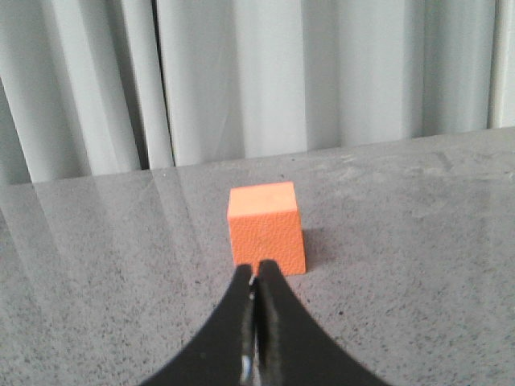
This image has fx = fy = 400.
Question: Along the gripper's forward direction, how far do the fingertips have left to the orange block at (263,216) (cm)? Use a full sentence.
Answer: The approach-axis offset between the TCP and the orange block at (263,216) is 18.7 centimetres.

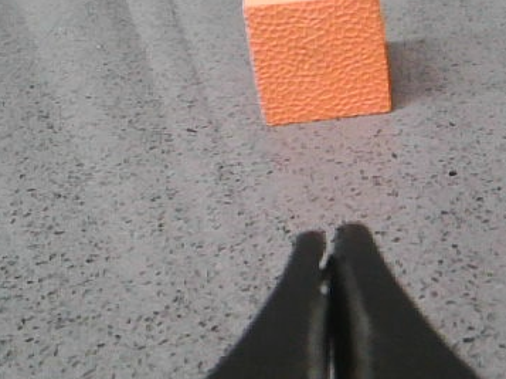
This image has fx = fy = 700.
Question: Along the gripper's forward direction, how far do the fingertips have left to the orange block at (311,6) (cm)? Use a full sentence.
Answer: The approach-axis offset between the TCP and the orange block at (311,6) is 18.9 centimetres.

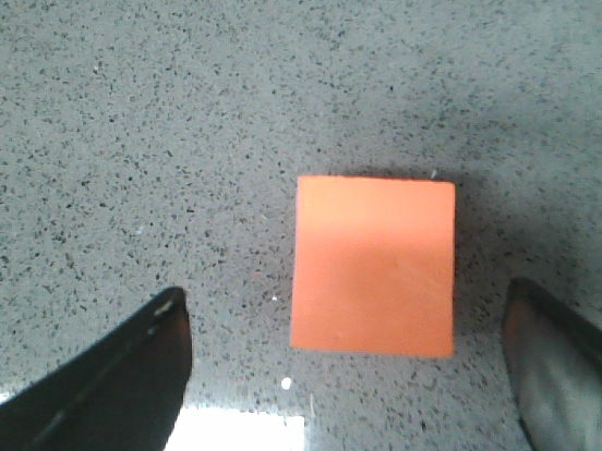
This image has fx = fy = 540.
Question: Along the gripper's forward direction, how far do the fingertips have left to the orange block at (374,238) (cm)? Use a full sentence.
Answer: The approach-axis offset between the TCP and the orange block at (374,238) is 7.8 centimetres.

